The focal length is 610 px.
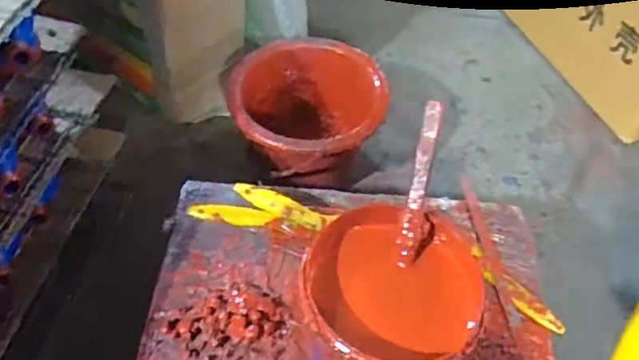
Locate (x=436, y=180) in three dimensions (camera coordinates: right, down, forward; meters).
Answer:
(0.179, 0.001, 0.936)

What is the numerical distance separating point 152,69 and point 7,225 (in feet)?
1.253

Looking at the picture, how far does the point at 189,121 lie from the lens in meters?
1.007

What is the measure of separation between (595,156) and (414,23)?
17.94 inches

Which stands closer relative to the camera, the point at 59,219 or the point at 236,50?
the point at 59,219

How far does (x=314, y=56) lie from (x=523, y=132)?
38.7 cm

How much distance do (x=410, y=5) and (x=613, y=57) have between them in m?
0.464

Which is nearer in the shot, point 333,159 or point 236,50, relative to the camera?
point 333,159

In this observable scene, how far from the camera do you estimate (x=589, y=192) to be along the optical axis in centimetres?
94.4

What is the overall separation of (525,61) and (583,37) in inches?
5.18

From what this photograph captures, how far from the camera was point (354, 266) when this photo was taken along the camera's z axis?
1.684 feet

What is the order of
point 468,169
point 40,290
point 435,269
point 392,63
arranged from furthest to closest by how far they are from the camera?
point 392,63, point 468,169, point 40,290, point 435,269

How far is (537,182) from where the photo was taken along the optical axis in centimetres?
96.2

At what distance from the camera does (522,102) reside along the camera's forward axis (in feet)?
3.525

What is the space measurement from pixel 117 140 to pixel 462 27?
0.717m

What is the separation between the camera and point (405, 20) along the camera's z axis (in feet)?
4.231

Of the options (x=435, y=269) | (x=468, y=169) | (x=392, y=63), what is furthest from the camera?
(x=392, y=63)

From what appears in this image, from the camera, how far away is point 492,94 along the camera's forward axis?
3.560 feet

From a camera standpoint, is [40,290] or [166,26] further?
[166,26]

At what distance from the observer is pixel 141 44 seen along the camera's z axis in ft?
3.013

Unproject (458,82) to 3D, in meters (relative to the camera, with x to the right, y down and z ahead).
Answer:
(0.248, -0.175, 1.094)

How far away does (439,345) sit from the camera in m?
0.476

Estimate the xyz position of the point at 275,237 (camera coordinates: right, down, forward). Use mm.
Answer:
(-47, 61, 653)
